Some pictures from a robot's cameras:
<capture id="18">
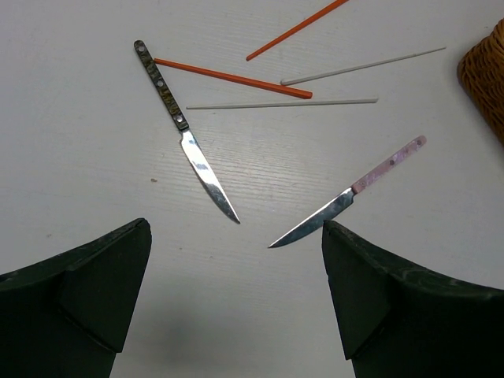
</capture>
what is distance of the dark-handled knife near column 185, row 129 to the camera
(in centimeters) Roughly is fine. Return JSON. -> {"estimate_cm": 35}
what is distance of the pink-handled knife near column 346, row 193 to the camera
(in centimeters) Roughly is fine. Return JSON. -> {"estimate_cm": 36}
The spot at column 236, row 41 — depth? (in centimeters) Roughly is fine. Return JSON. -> {"estimate_cm": 37}
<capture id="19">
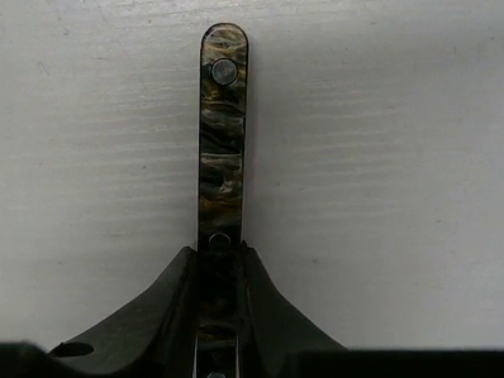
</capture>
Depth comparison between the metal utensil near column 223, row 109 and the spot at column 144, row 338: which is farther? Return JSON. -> {"estimate": "metal utensil near column 223, row 109"}
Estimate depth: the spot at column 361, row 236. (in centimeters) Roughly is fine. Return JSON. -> {"estimate_cm": 15}
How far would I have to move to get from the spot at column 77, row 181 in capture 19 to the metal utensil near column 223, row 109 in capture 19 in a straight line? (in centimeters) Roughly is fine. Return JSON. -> {"estimate_cm": 5}
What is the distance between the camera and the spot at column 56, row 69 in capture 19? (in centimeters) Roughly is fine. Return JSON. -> {"estimate_cm": 14}
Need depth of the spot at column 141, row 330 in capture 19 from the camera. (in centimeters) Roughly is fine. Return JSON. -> {"estimate_cm": 8}
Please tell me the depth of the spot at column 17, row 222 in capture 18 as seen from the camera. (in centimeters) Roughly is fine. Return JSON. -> {"estimate_cm": 32}
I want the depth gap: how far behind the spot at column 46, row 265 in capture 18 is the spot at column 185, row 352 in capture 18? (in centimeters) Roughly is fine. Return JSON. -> {"estimate_cm": 23}
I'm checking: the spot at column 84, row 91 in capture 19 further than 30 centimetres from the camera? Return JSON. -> {"estimate": false}
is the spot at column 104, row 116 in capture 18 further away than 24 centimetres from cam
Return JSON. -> {"estimate": true}
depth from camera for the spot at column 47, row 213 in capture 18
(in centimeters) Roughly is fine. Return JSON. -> {"estimate_cm": 32}
